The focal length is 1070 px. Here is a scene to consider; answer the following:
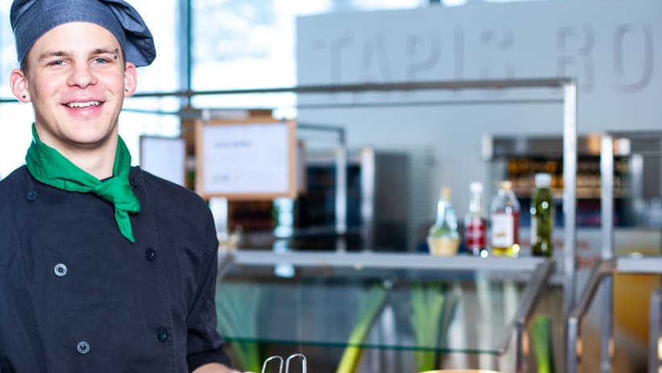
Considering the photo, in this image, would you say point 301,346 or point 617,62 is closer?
point 301,346

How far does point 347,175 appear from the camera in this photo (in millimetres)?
8518

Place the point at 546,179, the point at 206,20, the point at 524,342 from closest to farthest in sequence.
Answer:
the point at 524,342 < the point at 546,179 < the point at 206,20

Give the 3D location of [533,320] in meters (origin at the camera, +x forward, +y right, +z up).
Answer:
(2.89, 0.54, -0.36)

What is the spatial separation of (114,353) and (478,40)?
7.10 meters

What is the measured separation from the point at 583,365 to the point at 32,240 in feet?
9.93

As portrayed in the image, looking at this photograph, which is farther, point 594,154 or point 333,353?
point 594,154

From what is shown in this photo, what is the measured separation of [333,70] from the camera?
8.93 meters

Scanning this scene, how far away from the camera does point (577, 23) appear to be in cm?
813

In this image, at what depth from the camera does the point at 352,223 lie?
8.66 m

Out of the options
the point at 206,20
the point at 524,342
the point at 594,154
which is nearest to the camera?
the point at 524,342

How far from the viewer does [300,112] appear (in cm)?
889

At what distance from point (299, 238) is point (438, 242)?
468 cm

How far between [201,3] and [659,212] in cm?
471

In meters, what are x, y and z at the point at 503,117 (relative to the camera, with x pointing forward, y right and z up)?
(8.28, 1.33, 0.53)

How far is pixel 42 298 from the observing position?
158 cm

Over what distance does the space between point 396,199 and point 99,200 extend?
22.9 feet

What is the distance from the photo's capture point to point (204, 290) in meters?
1.85

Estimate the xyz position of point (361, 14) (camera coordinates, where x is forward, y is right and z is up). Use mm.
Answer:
(8831, 251, 1403)

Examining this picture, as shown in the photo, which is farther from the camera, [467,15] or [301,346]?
[467,15]

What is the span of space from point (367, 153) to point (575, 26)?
183 cm

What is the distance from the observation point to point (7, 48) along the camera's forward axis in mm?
10010

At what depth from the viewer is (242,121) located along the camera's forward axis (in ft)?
11.7
